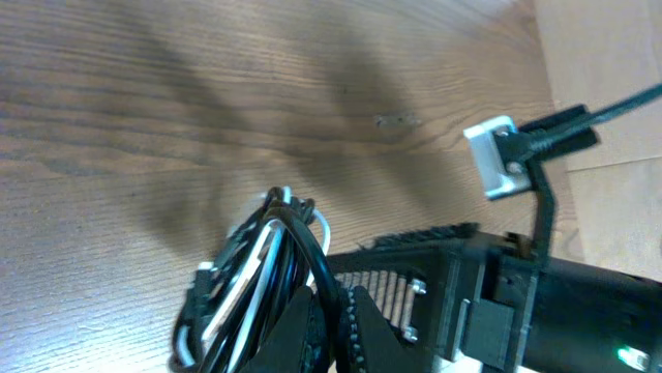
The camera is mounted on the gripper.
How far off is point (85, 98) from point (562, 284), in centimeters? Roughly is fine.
31 cm
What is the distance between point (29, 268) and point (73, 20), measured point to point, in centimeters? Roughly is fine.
18 cm
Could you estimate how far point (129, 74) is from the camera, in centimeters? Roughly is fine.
26 cm
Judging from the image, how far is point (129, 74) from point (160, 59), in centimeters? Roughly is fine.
3 cm
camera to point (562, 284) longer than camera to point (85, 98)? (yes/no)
No
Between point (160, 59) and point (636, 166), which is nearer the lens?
Point (160, 59)
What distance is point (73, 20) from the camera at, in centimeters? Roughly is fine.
24 cm
